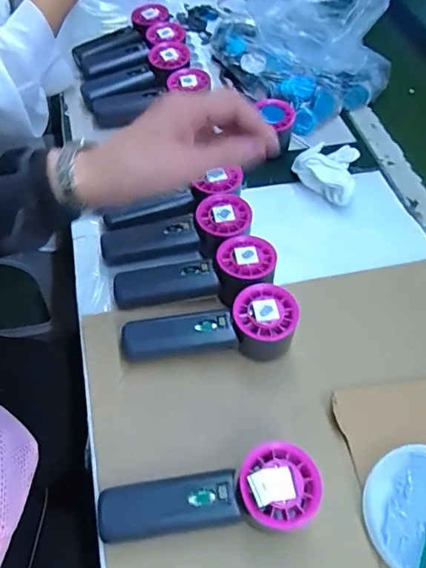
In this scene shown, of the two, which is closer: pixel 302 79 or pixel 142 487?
pixel 142 487

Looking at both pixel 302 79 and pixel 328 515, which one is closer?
pixel 328 515

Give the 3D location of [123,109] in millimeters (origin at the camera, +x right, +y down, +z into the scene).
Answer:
(-119, -231, 597)

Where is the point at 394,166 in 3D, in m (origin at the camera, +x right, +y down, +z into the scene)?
(0.242, -0.158, 0.616)

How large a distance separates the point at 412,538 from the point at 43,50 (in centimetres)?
62.7

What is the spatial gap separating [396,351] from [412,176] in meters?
0.230

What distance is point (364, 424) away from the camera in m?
0.398

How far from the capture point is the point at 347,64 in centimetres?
65.0

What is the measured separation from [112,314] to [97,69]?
0.396 meters

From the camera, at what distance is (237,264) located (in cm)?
43.1

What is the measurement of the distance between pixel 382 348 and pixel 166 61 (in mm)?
479

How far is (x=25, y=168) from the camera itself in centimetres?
33.1

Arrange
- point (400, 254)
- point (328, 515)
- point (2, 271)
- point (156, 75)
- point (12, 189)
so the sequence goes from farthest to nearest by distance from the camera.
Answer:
1. point (2, 271)
2. point (156, 75)
3. point (400, 254)
4. point (328, 515)
5. point (12, 189)

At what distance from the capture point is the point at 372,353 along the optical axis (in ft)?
2.019

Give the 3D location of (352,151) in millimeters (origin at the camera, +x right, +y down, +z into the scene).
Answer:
(178, -170, 590)

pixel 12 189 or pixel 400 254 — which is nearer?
pixel 12 189

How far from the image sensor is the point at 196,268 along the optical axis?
445 mm

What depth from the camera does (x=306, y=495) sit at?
32.6cm

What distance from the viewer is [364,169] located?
599 millimetres

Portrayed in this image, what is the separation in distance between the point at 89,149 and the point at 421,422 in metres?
0.352

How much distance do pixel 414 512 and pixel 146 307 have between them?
28.4cm

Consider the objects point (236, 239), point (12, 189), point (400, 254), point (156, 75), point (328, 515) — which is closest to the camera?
point (12, 189)

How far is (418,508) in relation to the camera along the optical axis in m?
0.365
